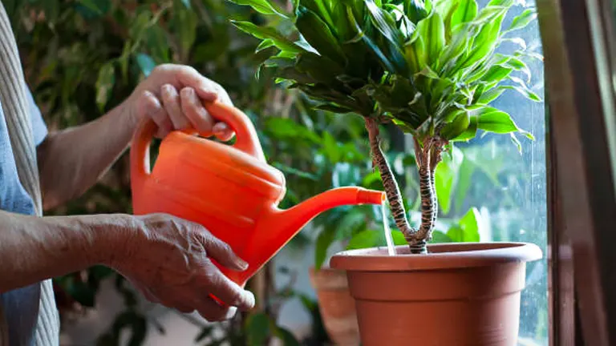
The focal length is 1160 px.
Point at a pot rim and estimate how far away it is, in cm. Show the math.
Position in the image: (435, 256)
Endpoints: (330, 263), (541, 251)
Span in pixels = sqrt((541 - 330)^2 + (263 - 251)^2) = 211 px
Actual span ≈ 23.3 cm
Distance = focal length * actual span / span in pixels = 1160 * 23.3 / 211 = 128.1 cm
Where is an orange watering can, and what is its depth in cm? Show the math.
Position in the image: (227, 188)
Endpoints: (131, 154), (378, 203)
Span in pixels = sqrt((378 - 131)^2 + (203 - 154)^2) = 252 px
Actual span ≈ 30.3 cm
Distance = focal length * actual span / span in pixels = 1160 * 30.3 / 252 = 139.5 cm
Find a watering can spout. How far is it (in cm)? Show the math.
Position in the image: (301, 217)
Endpoints: (249, 251), (382, 191)
Span in pixels = sqrt((382 - 249)^2 + (251 - 191)^2) = 146 px
Actual span ≈ 17.5 cm
Distance = focal length * actual span / span in pixels = 1160 * 17.5 / 146 = 139.0 cm
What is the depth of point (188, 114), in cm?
154.0
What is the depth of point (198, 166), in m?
1.39
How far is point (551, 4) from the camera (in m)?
1.04
